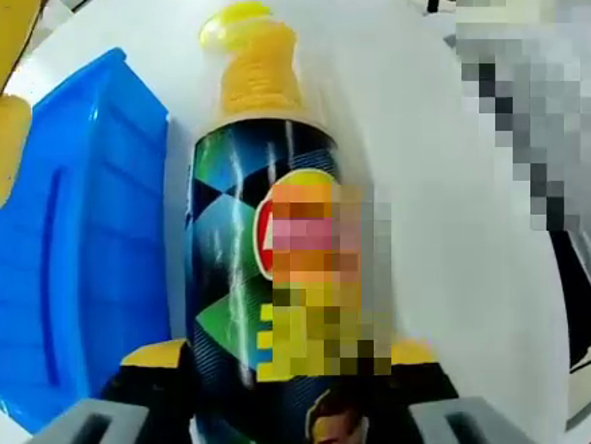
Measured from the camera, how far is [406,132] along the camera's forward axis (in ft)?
0.51

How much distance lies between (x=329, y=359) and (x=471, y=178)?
12.8cm

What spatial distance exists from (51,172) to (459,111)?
352 millimetres

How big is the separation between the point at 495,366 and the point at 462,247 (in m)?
0.07

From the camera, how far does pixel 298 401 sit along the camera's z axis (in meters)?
0.07

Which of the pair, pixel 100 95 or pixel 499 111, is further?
pixel 499 111

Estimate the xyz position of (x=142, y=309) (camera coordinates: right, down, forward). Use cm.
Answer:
(-7.8, 4.7, 12.7)

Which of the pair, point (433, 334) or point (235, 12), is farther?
point (235, 12)

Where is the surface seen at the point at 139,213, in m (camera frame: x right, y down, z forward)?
(-0.087, -0.004, 0.143)

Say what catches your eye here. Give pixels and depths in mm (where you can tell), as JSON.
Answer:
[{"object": "yellow lid", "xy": [234, 14], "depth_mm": 208}, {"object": "white table", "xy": [418, 174], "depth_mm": 147}, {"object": "light sleeve", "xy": [567, 80]}, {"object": "dark chip can", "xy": [270, 282], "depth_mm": 80}, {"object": "blue box", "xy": [74, 269], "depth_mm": 85}]

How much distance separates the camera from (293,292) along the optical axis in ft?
0.26

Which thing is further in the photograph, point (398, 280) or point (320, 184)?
point (398, 280)

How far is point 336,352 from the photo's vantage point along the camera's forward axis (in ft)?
0.26

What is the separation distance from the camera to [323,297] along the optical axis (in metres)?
0.08

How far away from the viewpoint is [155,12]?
26.4 centimetres

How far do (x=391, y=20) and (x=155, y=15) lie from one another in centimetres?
29.1

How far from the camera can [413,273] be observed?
134 millimetres

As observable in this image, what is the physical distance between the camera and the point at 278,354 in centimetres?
7.4
